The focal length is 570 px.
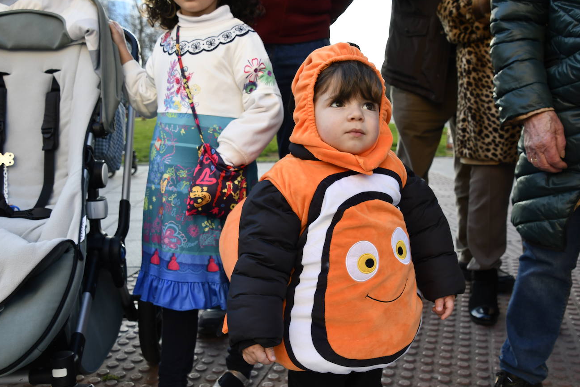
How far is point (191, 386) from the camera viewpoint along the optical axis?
7.77ft

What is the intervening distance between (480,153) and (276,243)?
1.83 m

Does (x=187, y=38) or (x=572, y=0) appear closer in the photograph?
(x=572, y=0)

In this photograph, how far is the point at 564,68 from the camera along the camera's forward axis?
192 centimetres

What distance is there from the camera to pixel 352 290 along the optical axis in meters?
1.52

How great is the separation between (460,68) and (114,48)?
178 cm

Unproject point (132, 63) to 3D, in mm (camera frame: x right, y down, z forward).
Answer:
(-662, -543, 2389)

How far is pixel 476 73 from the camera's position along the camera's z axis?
9.67ft

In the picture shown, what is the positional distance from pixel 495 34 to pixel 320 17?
796 mm

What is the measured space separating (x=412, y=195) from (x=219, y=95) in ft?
2.75

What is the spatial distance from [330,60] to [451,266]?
0.73 m

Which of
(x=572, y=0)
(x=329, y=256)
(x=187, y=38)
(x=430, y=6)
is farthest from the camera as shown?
(x=430, y=6)

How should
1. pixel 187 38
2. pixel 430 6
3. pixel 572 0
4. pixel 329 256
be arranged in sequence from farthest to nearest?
pixel 430 6 > pixel 187 38 > pixel 572 0 > pixel 329 256

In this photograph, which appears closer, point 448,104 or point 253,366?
point 253,366

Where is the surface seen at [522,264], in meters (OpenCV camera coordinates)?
(0.88, 0.27, 2.12)

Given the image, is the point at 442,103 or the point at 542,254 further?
the point at 442,103

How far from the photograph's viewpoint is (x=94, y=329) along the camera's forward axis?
7.27 feet

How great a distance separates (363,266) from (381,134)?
42 centimetres

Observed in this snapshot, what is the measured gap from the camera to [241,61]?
2.12m

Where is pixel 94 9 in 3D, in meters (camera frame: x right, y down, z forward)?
(-0.79, -0.74, 2.31)

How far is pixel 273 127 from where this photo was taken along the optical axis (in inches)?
82.4

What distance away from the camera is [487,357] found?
8.53ft

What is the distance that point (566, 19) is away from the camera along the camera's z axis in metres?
1.88
